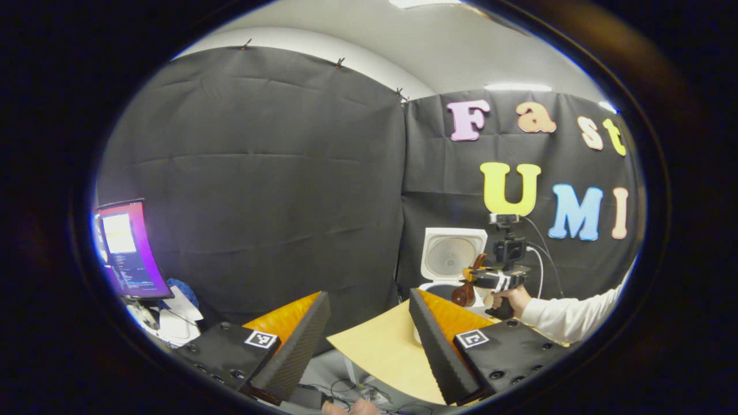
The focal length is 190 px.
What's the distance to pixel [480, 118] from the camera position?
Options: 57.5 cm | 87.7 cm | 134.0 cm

87.7 cm

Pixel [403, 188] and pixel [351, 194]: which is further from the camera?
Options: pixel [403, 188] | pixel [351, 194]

pixel [403, 188]

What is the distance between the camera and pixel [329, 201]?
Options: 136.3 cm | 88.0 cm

88.0 cm

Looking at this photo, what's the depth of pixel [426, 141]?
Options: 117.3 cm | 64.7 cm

117.3 cm

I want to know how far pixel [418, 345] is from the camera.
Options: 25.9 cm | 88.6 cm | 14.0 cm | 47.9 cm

47.9 cm

